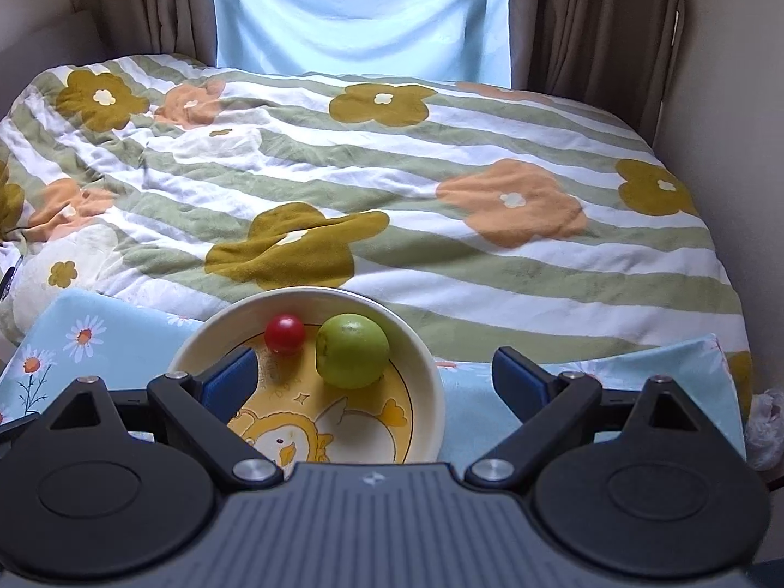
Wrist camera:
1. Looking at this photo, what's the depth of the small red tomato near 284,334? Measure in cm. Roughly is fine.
30 cm
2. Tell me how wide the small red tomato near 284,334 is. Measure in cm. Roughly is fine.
3 cm
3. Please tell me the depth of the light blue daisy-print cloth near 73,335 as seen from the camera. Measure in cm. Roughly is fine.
32 cm
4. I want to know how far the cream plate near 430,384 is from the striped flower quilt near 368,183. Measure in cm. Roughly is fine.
57 cm
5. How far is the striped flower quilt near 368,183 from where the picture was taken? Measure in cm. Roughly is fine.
79 cm
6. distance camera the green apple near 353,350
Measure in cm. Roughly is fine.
27 cm
